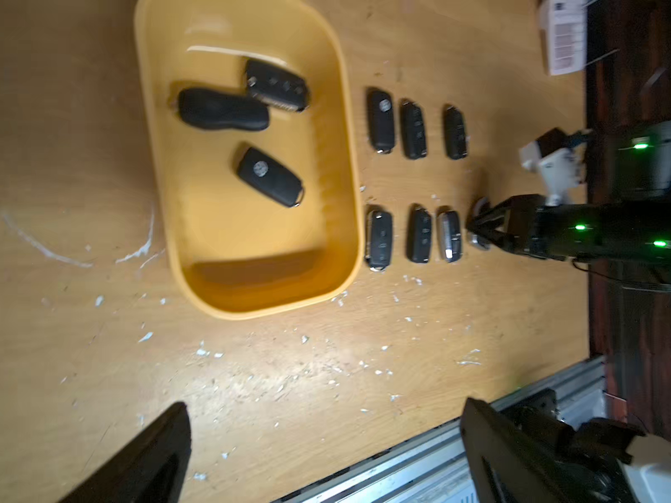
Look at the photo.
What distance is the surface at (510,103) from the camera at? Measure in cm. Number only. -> 51
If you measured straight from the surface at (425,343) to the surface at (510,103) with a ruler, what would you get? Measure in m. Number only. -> 0.42
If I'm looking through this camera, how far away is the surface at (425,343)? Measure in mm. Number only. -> 411
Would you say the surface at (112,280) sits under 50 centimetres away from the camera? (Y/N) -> Y.
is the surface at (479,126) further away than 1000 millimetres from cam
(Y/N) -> N.
